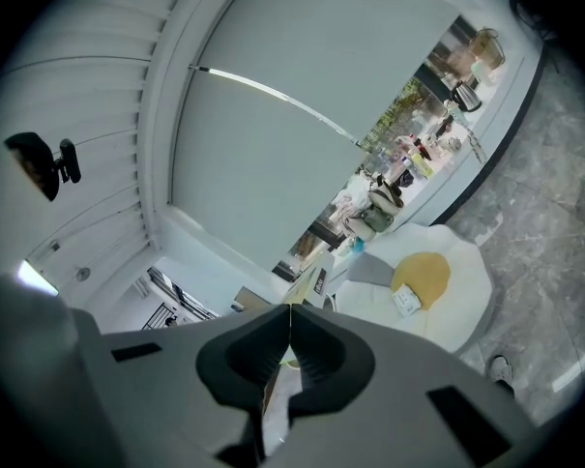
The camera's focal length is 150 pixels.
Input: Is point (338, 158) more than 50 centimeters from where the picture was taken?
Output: Yes
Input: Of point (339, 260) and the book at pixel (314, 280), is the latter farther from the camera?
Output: No
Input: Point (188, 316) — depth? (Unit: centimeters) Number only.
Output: 502.3
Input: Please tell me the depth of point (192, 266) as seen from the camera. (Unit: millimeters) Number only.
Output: 2167
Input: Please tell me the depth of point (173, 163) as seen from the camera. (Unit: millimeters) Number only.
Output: 1419
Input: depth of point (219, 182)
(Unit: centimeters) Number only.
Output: 140.5
